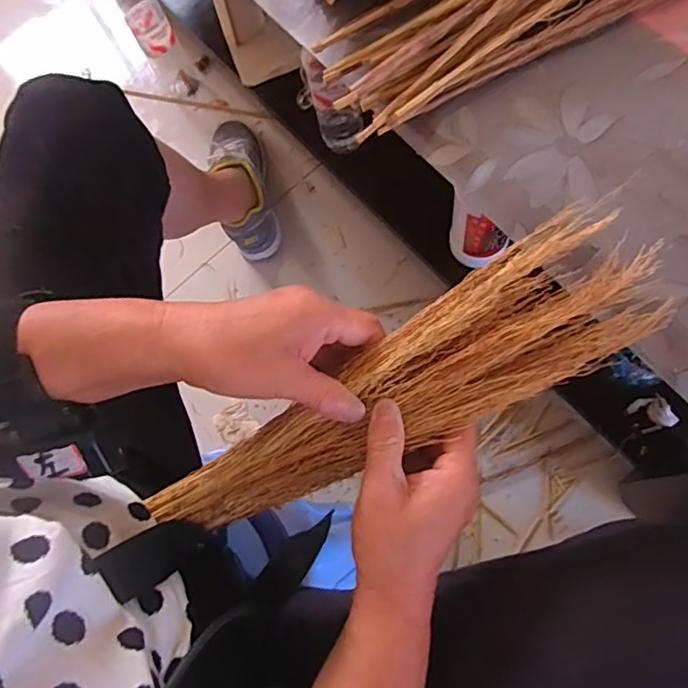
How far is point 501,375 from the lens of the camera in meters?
0.305

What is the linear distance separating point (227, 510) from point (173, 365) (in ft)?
0.388

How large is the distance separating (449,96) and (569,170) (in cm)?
10.4

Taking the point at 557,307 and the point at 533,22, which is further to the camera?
the point at 533,22

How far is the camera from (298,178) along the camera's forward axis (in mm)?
976

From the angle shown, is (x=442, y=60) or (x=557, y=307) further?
(x=442, y=60)

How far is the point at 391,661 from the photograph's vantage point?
29.0cm

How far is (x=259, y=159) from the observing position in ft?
3.093

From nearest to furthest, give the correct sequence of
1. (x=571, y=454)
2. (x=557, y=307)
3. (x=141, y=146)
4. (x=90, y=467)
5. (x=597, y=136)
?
(x=557, y=307), (x=90, y=467), (x=597, y=136), (x=141, y=146), (x=571, y=454)

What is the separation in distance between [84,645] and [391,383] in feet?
0.651

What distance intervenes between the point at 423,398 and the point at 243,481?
12.7 centimetres

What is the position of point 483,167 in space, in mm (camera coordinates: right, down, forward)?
(100, -125, 397)

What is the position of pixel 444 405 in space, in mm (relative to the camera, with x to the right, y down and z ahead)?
(58, 36, 319)

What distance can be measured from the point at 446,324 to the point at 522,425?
0.545 meters

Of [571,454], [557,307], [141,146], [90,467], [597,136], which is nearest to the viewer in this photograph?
[557,307]

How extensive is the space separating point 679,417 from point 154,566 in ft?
2.013

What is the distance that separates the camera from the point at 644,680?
30.8cm

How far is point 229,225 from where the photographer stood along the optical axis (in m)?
0.872

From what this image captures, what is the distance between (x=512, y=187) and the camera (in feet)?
1.278

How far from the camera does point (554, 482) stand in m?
0.771

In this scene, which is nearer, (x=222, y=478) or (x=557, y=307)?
(x=557, y=307)

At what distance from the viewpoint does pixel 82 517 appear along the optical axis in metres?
0.344

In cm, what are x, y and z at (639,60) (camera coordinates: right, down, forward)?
(21.5, -20.5, 40.1)
